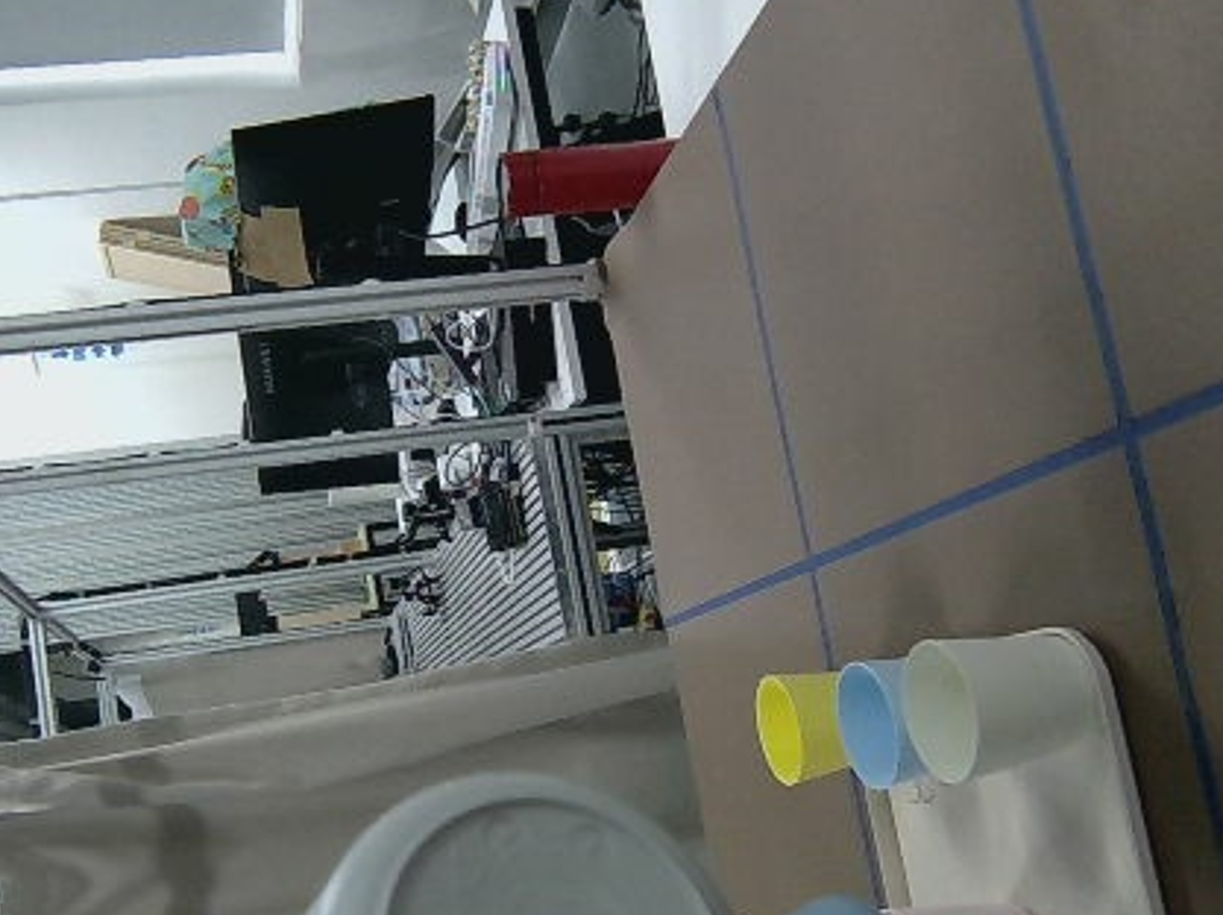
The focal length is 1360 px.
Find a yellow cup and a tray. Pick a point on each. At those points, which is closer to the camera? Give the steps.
Yellow cup: pixel (799, 734), depth ≈ 91.4 cm
Tray: pixel (1048, 837), depth ≈ 78.3 cm
Compare the depths: 78.3 < 91.4
Closer to the camera: tray
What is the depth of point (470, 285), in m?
1.458
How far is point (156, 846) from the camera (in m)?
1.887
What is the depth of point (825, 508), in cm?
102.3
